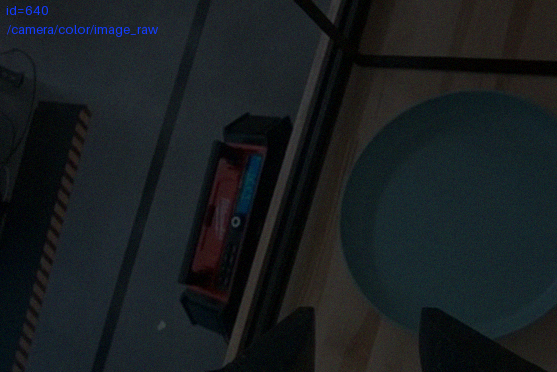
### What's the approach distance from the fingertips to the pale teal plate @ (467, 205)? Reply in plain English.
Something like 9.2 in.

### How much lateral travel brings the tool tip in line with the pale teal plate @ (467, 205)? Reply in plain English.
Close to 3.6 in to the right.

